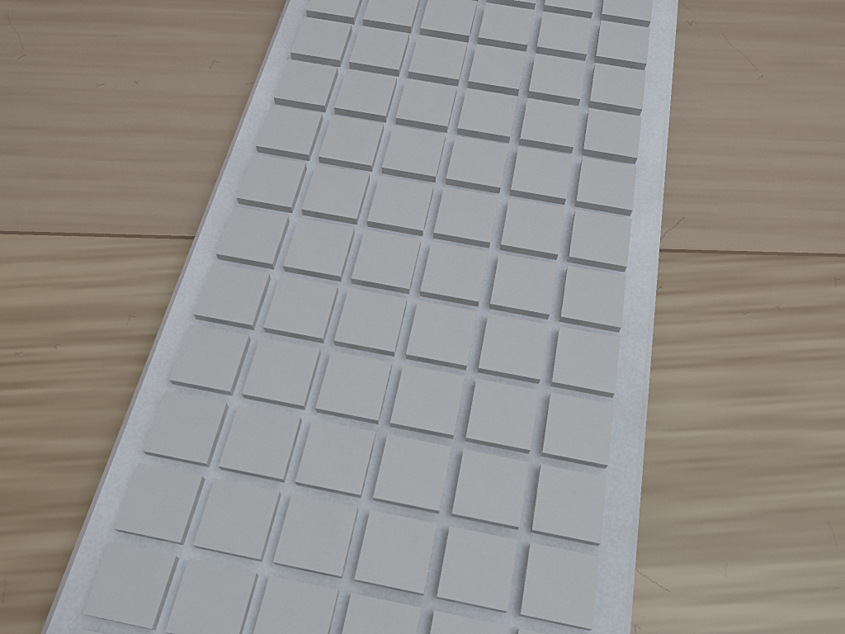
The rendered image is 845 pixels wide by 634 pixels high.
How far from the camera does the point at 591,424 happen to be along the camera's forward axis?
20.1cm

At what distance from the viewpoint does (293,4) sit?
0.269m

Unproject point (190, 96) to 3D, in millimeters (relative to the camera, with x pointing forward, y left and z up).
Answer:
(269, 77, 73)

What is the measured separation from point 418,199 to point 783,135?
0.417 ft

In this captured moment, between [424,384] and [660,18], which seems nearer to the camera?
[424,384]

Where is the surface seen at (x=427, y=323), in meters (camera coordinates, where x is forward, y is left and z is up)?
(0.213, -0.001, -0.002)

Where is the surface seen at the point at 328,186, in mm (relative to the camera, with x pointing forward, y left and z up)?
(232, 27, 37)

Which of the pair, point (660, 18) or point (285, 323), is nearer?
point (285, 323)

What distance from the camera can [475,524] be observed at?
0.630 ft

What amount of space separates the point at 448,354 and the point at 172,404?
7.0cm

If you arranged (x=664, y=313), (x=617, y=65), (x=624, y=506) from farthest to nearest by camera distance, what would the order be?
1. (x=617, y=65)
2. (x=664, y=313)
3. (x=624, y=506)

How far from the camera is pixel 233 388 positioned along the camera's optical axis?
8.07 inches

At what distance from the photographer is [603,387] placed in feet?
0.674

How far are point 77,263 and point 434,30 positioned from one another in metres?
0.133

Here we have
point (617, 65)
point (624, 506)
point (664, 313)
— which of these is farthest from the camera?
point (617, 65)

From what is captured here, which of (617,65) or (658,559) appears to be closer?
(658,559)

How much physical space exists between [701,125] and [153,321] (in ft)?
0.605

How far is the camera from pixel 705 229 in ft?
0.814

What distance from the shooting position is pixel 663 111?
0.251 meters

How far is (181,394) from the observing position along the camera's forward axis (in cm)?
20.3

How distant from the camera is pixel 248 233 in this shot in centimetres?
22.5

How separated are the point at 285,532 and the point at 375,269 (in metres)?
0.073

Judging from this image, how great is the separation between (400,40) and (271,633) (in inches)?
7.05
